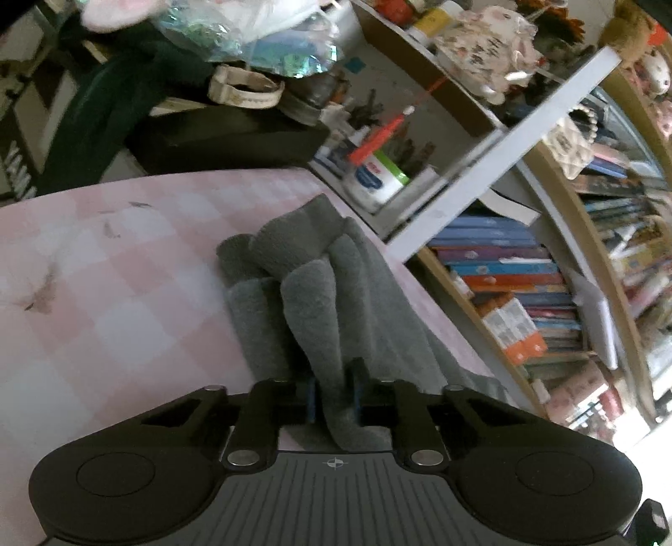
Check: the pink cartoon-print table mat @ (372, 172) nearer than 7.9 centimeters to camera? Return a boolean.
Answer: This photo doesn't show any pink cartoon-print table mat.
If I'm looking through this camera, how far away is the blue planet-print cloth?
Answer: I'd need a view that shows the blue planet-print cloth, and this one doesn't.
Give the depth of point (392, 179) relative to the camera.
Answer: ~52.9 centimeters.
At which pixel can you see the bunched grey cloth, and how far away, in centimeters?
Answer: (303, 269), 13.4 centimeters
